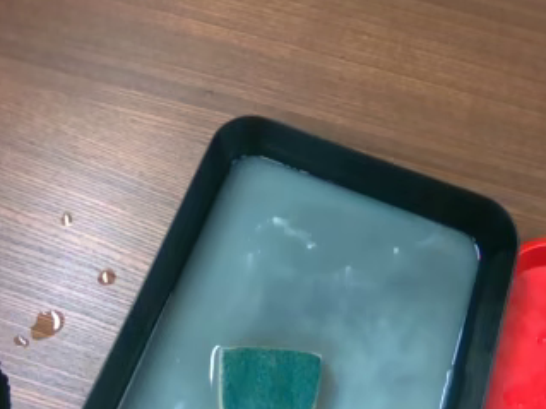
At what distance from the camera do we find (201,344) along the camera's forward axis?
328mm

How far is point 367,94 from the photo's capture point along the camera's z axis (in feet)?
1.304

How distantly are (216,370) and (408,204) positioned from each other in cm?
15.5

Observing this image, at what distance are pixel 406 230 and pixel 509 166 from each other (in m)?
0.091

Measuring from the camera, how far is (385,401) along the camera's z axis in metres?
0.319

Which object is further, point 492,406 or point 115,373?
point 492,406

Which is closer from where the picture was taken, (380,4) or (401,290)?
(401,290)

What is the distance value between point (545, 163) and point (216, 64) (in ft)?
0.798

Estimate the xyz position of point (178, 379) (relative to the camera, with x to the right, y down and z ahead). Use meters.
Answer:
(-0.053, 0.099, 0.321)

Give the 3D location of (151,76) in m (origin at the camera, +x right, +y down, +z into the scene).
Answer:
(-0.087, -0.093, 0.399)

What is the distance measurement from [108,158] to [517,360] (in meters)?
0.287

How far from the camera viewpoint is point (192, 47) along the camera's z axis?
40.9 centimetres

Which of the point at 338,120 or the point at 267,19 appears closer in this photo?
the point at 338,120

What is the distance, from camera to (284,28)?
1.372 feet

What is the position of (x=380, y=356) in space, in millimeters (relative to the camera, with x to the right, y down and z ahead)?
(63, 89, 327)

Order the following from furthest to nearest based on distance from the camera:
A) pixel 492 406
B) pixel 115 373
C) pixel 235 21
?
pixel 235 21 → pixel 492 406 → pixel 115 373

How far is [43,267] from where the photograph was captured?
346mm

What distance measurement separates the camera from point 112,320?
0.335 m

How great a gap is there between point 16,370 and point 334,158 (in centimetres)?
22.4

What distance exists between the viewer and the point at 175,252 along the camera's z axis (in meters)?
0.324

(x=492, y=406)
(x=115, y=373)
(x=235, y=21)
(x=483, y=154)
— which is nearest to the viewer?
(x=115, y=373)

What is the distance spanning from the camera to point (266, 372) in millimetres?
296

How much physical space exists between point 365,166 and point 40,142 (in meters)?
0.218
